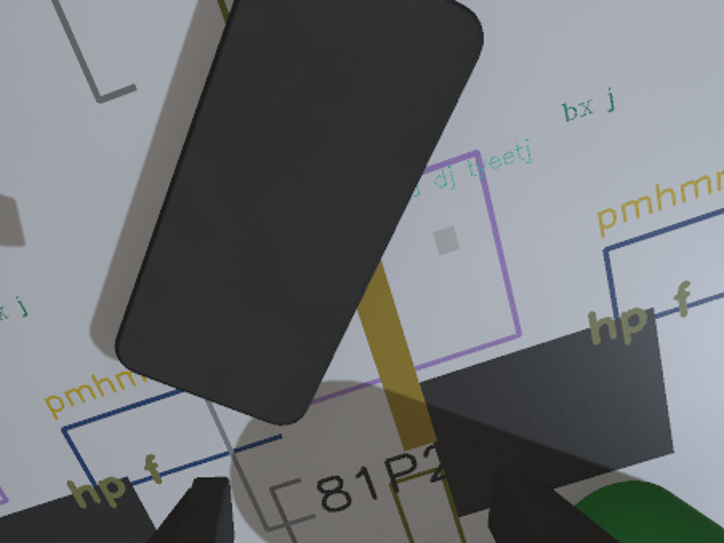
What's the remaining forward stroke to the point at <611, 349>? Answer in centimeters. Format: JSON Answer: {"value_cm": 8.7}
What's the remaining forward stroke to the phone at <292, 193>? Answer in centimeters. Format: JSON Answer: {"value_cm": 8.1}
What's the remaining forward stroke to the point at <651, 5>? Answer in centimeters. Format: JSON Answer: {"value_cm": 8.9}
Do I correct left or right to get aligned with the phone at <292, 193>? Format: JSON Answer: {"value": "left"}
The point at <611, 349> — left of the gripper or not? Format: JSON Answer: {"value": false}
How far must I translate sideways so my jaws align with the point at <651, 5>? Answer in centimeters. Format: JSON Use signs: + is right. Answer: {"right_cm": 9.7}
